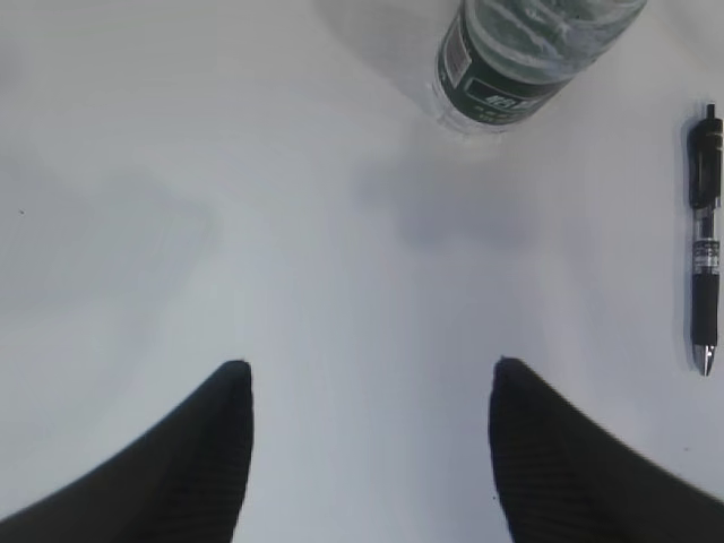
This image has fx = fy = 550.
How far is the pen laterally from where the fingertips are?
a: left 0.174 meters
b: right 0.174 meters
b
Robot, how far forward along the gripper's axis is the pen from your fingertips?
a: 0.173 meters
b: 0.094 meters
a
